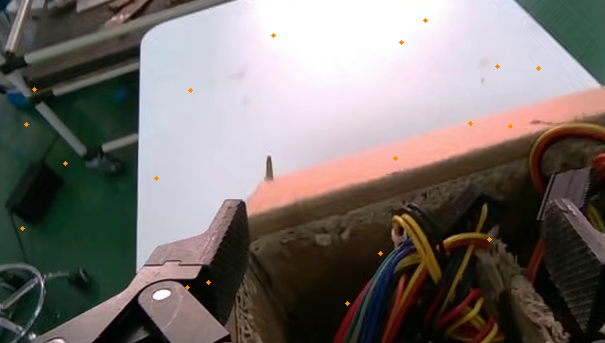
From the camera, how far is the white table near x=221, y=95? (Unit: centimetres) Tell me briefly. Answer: Roughly 72.4 centimeters.
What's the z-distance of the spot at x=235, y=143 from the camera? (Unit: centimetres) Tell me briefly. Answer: About 65.3 centimeters.
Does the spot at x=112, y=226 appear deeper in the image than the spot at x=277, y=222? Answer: yes
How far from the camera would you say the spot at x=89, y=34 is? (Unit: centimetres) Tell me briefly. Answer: Approximately 144.0 centimeters.
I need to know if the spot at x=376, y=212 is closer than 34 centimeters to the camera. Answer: yes
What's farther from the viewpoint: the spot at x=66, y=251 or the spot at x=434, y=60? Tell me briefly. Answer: That would be the spot at x=66, y=251.
